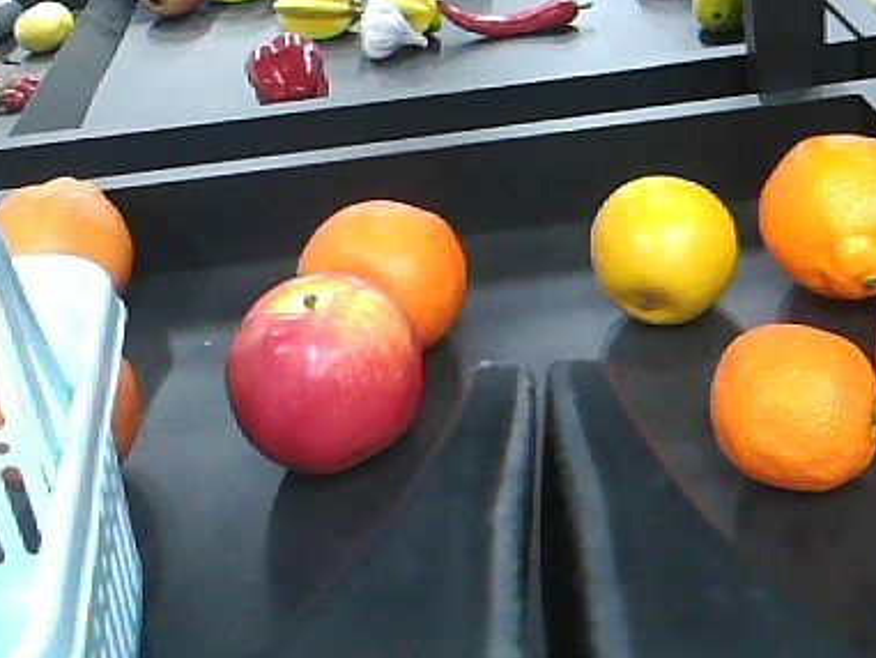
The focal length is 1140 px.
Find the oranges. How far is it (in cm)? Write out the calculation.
Position in the image: (796, 406)
Edge pixels: (795, 325), (795, 491)
Size in pixels = 491 − 325 = 166 px
True size ≈ 7.1 cm
Distance = focal length × true size / size in pixels = 1140 × 7.1 / 166 = 48.8 cm
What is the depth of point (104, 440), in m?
0.38
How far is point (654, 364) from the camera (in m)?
0.62
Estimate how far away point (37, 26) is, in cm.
136.8
